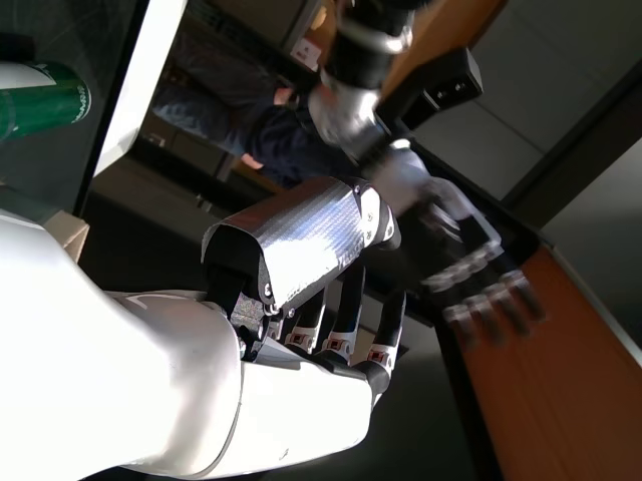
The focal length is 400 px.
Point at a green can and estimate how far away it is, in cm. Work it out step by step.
Location: (43, 100)
Opposite edges: (45, 63), (45, 128)
Span in pixels = 128 - 63 = 65 px
Actual span ≈ 4.9 cm
Depth = focal length * actual span / span in pixels = 400 * 4.9 / 65 = 30.2 cm
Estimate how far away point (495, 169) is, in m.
2.332
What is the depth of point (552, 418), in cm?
57.3
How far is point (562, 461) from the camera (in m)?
0.527
